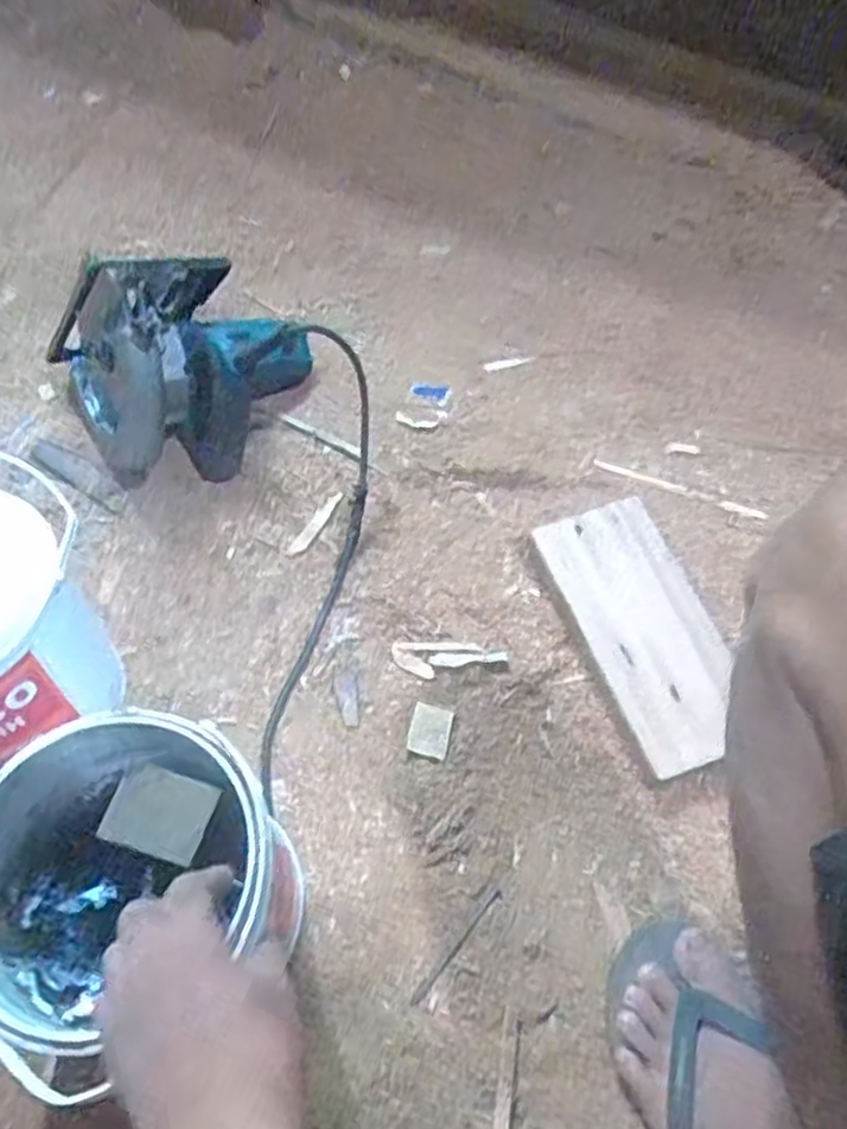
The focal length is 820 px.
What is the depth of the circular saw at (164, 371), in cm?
79.8
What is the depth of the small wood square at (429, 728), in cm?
68.4
